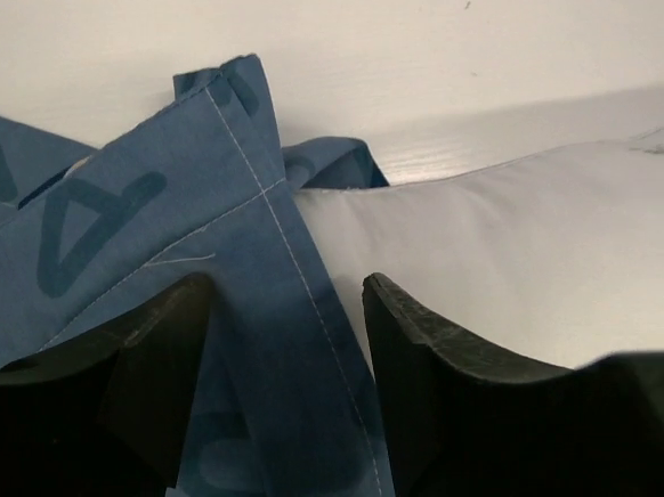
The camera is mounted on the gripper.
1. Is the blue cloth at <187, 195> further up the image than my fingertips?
yes
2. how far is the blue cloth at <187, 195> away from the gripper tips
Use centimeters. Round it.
4cm
